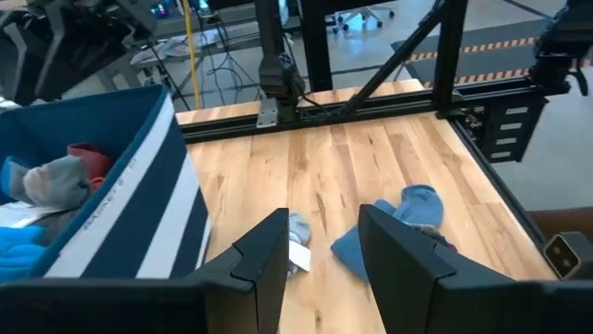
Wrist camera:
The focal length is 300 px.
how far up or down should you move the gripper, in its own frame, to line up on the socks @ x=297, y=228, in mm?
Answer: down 199
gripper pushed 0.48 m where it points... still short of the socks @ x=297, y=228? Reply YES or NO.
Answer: NO
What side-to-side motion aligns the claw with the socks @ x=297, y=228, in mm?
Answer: left 13
